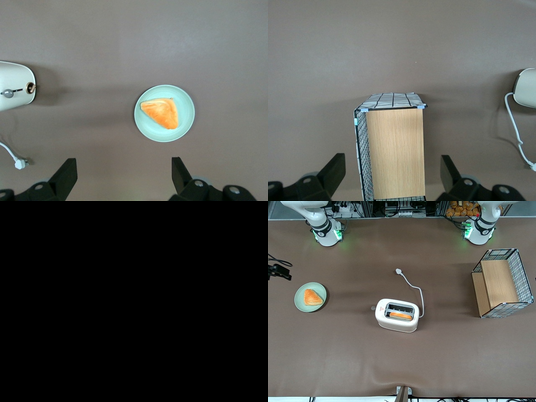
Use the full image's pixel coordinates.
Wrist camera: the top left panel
**Question:** How far must the arm move sideways so the gripper is aligned with the grey button at (x=8, y=93) (mm)? A rough figure will do. Just the number. Positive means left.
**Answer:** 326

**Question:** What is the projected distance from the fingertips to the grey button at (x=8, y=93) along the approach direction (mm)? A rough figure will do. Just the number.
**Answer:** 270

**Question:** Say whether I should move up or down, in my camera's view, to point at the grey button at (x=8, y=93).
**Answer:** up

